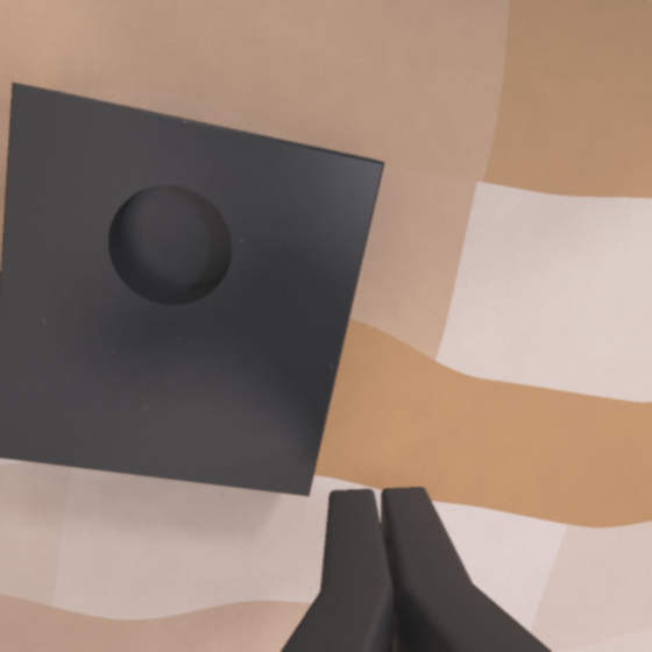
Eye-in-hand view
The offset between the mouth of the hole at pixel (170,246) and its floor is 0.4 inches.
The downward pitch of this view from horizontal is 71 degrees.
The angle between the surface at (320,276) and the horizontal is 0 degrees.
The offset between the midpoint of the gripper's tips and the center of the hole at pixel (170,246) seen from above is 2.2 inches.
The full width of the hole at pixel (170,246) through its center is 0.8 inches.
